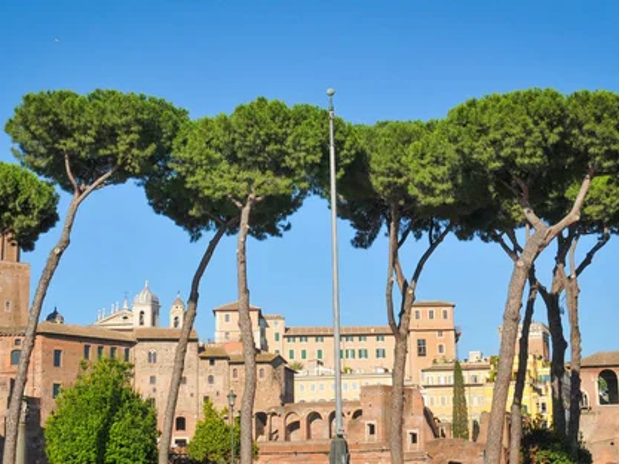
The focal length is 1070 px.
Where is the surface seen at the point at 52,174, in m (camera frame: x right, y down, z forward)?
(-7.14, -1.61, 29.44)

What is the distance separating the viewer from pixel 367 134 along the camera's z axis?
29932 millimetres

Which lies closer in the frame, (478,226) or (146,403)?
(478,226)

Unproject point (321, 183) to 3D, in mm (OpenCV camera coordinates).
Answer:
(330, -1368, 29873)

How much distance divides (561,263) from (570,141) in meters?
7.84

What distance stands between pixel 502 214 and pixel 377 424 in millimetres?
26540

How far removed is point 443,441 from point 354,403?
2057 centimetres

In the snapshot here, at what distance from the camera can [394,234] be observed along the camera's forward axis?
1170 inches

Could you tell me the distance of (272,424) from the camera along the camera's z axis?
2946 inches

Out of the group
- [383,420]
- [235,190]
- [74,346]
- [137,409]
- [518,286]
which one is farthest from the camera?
[74,346]

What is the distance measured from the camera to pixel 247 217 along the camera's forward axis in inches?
1121

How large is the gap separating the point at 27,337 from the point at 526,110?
44.4 feet

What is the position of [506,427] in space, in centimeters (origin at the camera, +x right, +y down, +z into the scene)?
(750, 746, 4104)

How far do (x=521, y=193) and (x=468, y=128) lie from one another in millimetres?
2116

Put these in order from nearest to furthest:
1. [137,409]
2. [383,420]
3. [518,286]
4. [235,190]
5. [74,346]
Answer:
[518,286]
[235,190]
[137,409]
[383,420]
[74,346]

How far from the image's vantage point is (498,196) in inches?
1100

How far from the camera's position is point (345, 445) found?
796 inches

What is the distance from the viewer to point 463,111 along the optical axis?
88.7ft

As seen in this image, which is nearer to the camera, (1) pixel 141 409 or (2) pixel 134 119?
(2) pixel 134 119

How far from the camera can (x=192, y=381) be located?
77.8 meters

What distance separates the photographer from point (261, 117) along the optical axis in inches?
1125

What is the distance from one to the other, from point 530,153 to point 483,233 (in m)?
6.69

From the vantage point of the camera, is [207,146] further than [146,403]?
No
